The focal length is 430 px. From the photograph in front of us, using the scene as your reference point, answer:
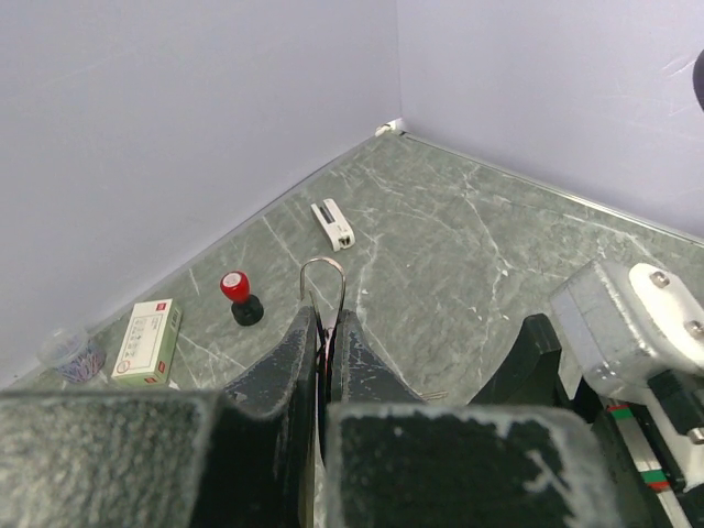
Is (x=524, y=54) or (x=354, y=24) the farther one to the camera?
(x=354, y=24)

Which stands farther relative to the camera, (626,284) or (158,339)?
(158,339)

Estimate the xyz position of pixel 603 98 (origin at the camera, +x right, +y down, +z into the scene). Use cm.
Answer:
(36.0, -24.1, 60.8)

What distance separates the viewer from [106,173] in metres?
0.553

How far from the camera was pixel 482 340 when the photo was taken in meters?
0.525

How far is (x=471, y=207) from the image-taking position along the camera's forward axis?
690 millimetres

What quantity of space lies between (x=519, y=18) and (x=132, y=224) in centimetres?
63.6

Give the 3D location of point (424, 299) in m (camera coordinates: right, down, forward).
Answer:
(0.098, 0.044, 0.579)

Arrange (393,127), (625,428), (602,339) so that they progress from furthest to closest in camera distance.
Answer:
1. (393,127)
2. (625,428)
3. (602,339)

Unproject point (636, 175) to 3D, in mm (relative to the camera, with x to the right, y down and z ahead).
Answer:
(428, -137, 639)

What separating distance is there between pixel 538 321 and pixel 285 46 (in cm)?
60.4

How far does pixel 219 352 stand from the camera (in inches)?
22.17

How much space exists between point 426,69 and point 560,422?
0.858 meters

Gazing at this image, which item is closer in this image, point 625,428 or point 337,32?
point 625,428

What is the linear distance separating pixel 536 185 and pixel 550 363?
22.80 inches

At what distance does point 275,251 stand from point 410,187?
0.845 feet

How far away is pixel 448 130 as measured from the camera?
84.6cm

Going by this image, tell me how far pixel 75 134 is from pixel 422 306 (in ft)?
1.564

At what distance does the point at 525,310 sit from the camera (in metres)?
0.546

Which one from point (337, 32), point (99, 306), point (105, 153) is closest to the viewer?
point (105, 153)

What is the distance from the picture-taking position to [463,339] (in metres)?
0.530

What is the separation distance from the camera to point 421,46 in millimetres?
774

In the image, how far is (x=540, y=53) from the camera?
631mm
